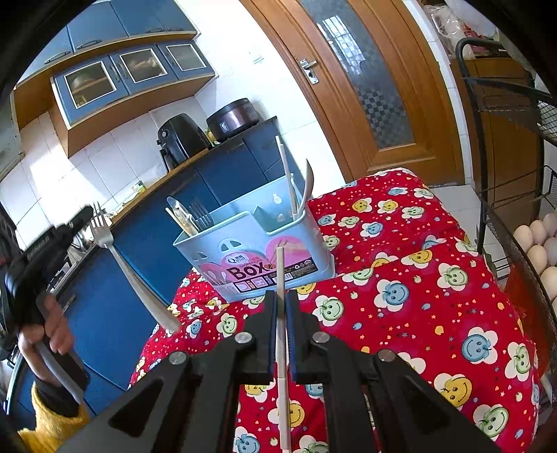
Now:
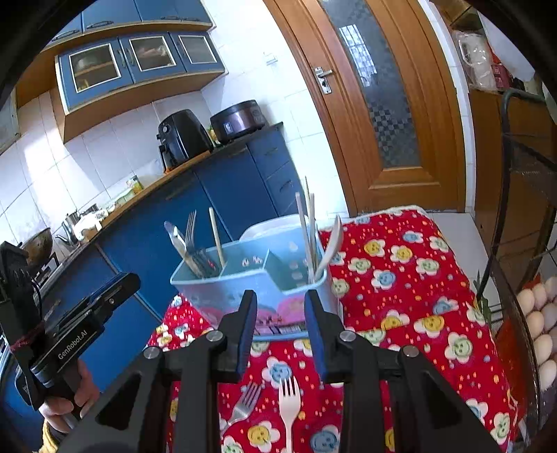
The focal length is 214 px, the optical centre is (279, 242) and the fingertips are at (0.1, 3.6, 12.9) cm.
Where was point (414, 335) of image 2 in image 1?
[403, 268]
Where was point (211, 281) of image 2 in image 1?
[205, 233]
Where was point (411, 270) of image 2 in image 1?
[397, 218]
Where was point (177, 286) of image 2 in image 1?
[179, 247]
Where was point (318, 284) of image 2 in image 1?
[298, 220]
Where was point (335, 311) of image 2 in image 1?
[324, 259]
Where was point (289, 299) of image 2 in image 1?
[274, 239]
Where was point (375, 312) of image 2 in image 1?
[364, 256]
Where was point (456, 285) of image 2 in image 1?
[443, 224]
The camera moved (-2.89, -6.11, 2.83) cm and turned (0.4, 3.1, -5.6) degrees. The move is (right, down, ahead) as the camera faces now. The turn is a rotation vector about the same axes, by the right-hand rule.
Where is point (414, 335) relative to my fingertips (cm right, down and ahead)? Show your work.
In image 1: (403, 268)
Lens distortion: too large to triangulate
Depth ~ 18.9 cm
Right of the camera ~ 15.3 cm
Down from the camera ~ 10.5 cm
Offset = (right, down, depth) - fingertips = (15.3, 10.5, 18.9) - (0.1, 3.6, 12.9) = (15.2, 6.9, 6.0) cm
Between the fingers? no
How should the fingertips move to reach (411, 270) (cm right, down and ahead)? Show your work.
In image 1: (397, 218)
Lens distortion: too large to triangulate
Depth ~ 27.7 cm
Right of the camera ~ 20.0 cm
Down from the camera ~ 4.3 cm
Offset = (right, down, depth) - fingertips = (20.0, 4.3, 27.7) - (0.1, 3.6, 12.9) = (19.9, 0.7, 14.8) cm
Between the fingers? no
